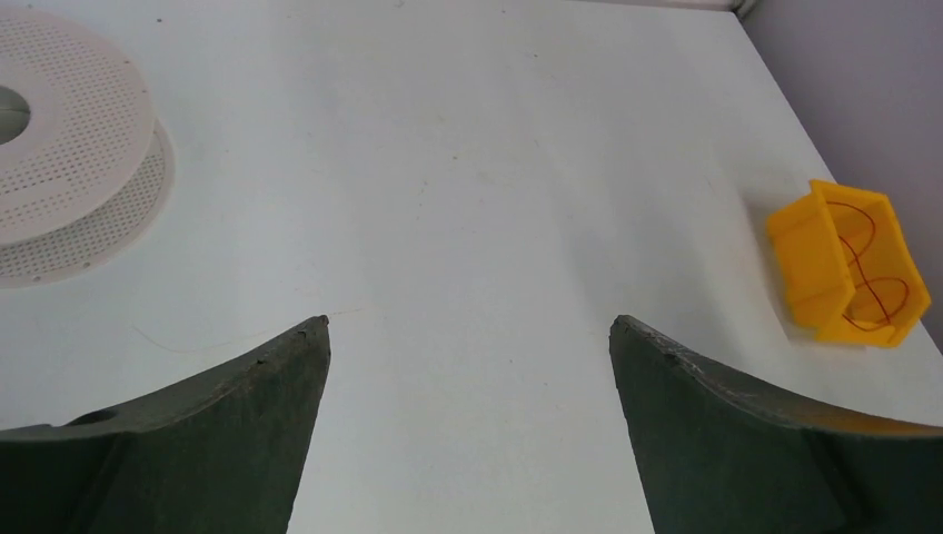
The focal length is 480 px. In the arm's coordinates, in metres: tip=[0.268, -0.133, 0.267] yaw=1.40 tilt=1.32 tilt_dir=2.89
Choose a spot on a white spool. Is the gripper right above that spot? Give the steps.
White spool: pixel (70, 161)
Going straight down, the gripper lands at: (376, 428)
Offset right in the image ~ -0.228 m
Offset up in the image ~ 0.159 m
Image right, in the arm's axes = (cos(yaw), sin(yaw)) = (cos(1.40), sin(1.40)) = (0.170, 0.985)
Image up, in the arm's axes = (-sin(yaw), cos(yaw)) = (-0.985, 0.170)
Move = offset right * image right + offset up * image up = -0.228 * (0.170, 0.985) + 0.159 * (-0.985, 0.170) = (-0.195, -0.198) m
Goal = tip + move = (0.268, -0.133) + (-0.195, -0.198) = (0.073, -0.331) m
Distance to move = sqrt((-0.195)**2 + (-0.198)**2) = 0.278 m
Lined up (within 0.02 m)? 0.278 >= 0.02, so no
